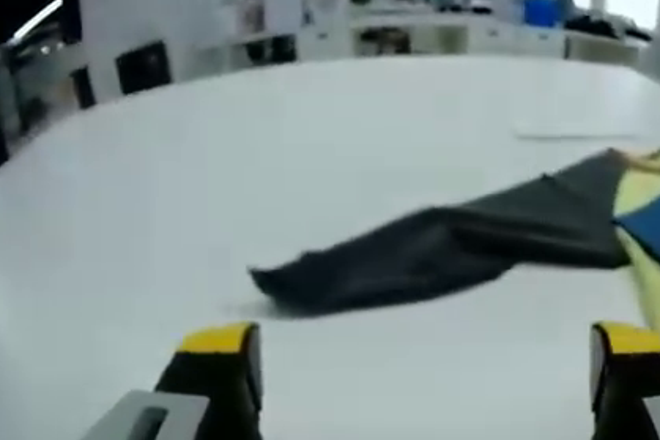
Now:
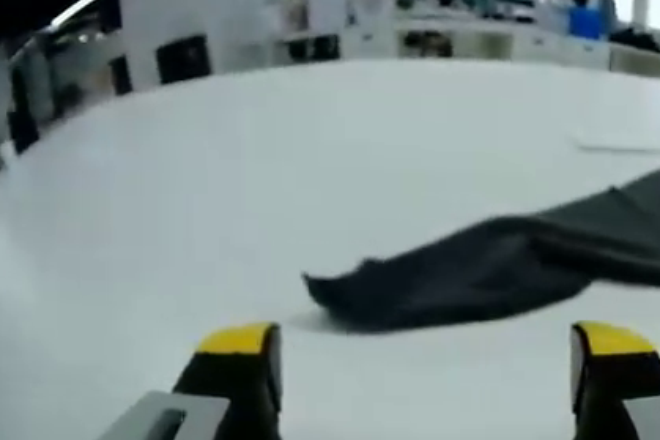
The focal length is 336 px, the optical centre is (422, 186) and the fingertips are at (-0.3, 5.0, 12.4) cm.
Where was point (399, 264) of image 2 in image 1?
[335, 254]
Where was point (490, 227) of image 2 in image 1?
[419, 218]
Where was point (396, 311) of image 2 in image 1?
[331, 297]
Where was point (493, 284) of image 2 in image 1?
[419, 270]
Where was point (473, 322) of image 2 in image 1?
[402, 304]
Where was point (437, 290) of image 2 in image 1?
[369, 277]
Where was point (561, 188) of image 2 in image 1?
[495, 177]
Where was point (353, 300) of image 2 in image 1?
[293, 288]
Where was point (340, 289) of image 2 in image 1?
[282, 280]
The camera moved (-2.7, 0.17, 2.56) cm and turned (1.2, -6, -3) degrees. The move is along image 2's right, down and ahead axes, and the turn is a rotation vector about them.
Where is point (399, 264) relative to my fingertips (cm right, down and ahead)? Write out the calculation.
In image 1: (335, 254)
Lens distortion: too large to triangulate
Depth ~ 21.7 cm
Right of the camera = (x - centre x) * depth / focal length = (399 - 422) * 21.7 / 336 = -1.5 cm
Down from the camera = (y - centre y) * depth / focal length = (264 - 186) * 21.7 / 336 = 5.0 cm
Offset = (right, down, depth) - fingertips = (-1.5, 5.0, 21.7) - (-0.3, 5.0, 12.4) = (-1.2, 0.0, 9.3) cm
If I closed now, would that point be between the fingertips? no
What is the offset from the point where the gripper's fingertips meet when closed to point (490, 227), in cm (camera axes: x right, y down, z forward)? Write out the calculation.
In image 1: (419, 218)
Lens distortion: small
Without the rotation = (419, 218) rotated by (-1.2, 6, 3) degrees = (452, 226)
Shift in x = 452 - 490 = -38 px
Pixels from centre = 452 - 422 = 30 px
Depth = (focal length * move right - pixels from centre * move ahead) / shift = (336 * (-2.7) - 30 * 2.56) / (-38) = (-907.2 - 76.8) / (-38) = -984 / (-38) = 25.9 cm
Right of the camera ~ 5.4 cm
Down from the camera ~ 3.3 cm
Offset = (right, down, depth) - fingertips = (5.4, 3.3, 25.9) - (-0.3, 5.0, 12.4) = (5.7, -1.7, 13.5) cm
If I closed now, would that point be between the fingertips? no
